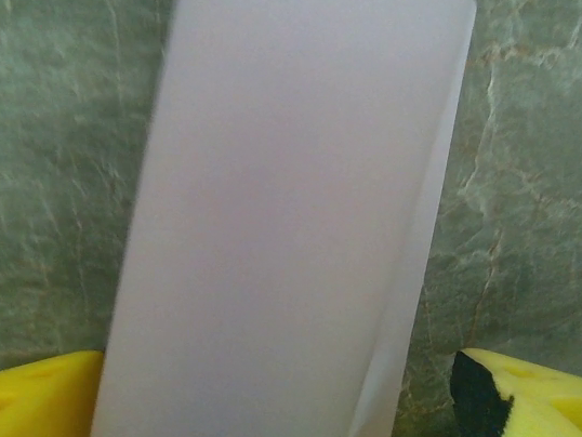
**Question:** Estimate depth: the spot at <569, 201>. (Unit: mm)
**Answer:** 147 millimeters

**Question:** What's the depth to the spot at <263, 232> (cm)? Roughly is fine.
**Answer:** 7 centimeters

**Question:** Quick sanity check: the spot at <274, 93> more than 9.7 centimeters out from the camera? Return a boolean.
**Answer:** false

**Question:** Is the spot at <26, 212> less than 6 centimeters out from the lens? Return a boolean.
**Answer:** false

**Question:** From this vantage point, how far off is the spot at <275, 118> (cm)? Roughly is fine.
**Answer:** 7 centimeters

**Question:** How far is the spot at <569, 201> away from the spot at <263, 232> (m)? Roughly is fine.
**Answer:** 0.12 meters

